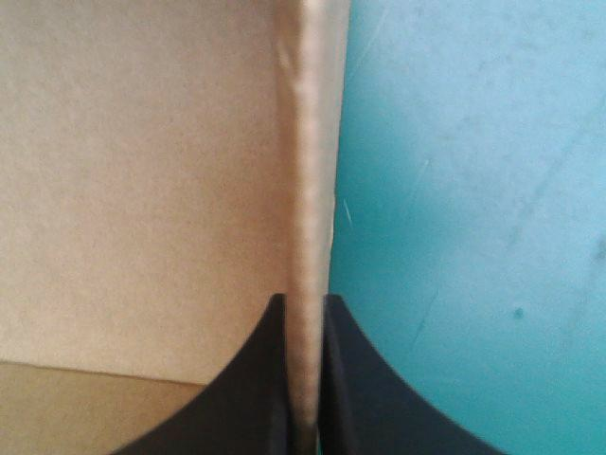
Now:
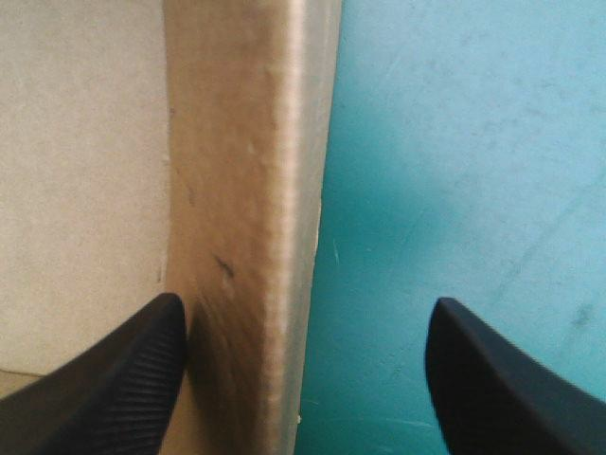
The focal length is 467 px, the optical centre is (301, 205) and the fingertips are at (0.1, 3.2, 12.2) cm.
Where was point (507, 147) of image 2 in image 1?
[504, 85]
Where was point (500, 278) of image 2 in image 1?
[513, 219]
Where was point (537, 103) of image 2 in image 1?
[528, 36]
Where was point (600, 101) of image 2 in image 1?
[592, 26]
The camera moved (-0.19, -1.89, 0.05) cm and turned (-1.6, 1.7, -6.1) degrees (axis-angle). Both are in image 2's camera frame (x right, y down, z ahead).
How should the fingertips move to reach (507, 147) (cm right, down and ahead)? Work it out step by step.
Match in image 1: (504, 85)
Lens distortion: small
Corrected for the turn = (504, 85) rotated by (1.6, -1.7, 6.1) degrees = (501, 94)
Parallax in y = 94 - 147 = -53 px
Pixels from centre = 94 - 205 = -111 px
Depth = (focal length × move down - pixels from centre × move ahead) / parallax = (467 × (-1.89) - (-111) × 0.05) / (-53) = (-882.63 - (-5.55)) / (-53) = -877.08 / (-53) = 16.5 cm
Right of the camera = (x - centre x) × depth / focal length = (507 - 301) × 16.5 / 467 = 7.3 cm
Down from the camera = (y - centre y) × depth / focal length = (147 - 205) × 16.5 / 467 = -2.0 cm
From the fingertips = (right, down, depth) - fingertips = (7.3, -2.0, 16.5) - (0.1, 3.2, 12.2) = (7.2, -5.2, 4.3) cm
If I closed now, would that point be between the fingertips? no
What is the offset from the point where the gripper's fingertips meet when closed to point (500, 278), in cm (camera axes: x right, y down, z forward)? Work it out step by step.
Match in image 1: (513, 219)
Lens distortion: small
Corrected for the turn = (513, 219) rotated by (1.6, -1.7, 6.1) degrees = (494, 227)
Parallax in y = 227 - 278 = -51 px
Pixels from centre = 227 - 205 = 22 px
Depth = (focal length × move down - pixels from centre × move ahead) / parallax = (467 × (-1.89) - 22 × 0.05) / (-51) = (-882.63 - 1.1) / (-51) = -883.73 / (-51) = 17.3 cm
Right of the camera = (x - centre x) × depth / focal length = (500 - 301) × 17.3 / 467 = 7.4 cm
Down from the camera = (y - centre y) × depth / focal length = (278 - 205) × 17.3 / 467 = 2.7 cm
From the fingertips = (right, down, depth) - fingertips = (7.4, 2.7, 17.3) - (0.1, 3.2, 12.2) = (7.3, -0.5, 5.1) cm
If I closed now, would that point be between the fingertips? no
